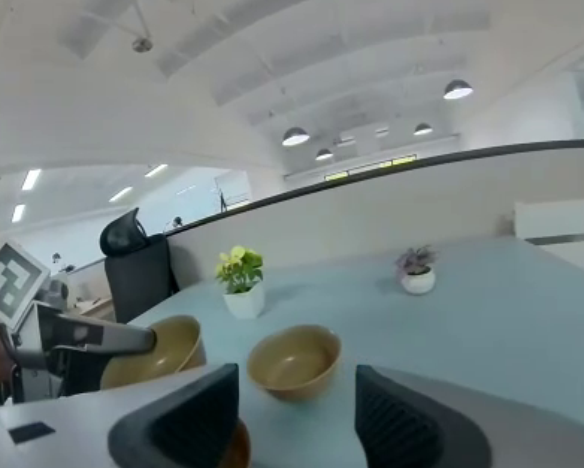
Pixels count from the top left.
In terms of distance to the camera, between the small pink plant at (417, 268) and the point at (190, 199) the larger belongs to the point at (190, 199).
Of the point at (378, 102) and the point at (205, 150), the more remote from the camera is the point at (378, 102).
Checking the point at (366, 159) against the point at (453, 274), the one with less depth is the point at (453, 274).
